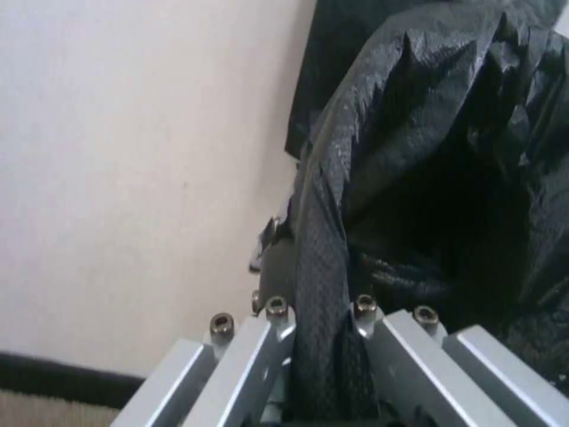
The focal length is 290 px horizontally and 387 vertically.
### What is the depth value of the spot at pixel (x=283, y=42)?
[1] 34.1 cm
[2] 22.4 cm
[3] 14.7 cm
1

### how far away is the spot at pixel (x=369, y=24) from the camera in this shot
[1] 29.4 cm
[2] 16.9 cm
1

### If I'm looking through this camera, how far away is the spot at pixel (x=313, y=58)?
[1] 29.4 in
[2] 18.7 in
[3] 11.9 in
3

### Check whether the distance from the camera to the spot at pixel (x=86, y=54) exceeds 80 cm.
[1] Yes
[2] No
2

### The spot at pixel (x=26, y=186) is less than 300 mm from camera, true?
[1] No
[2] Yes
1

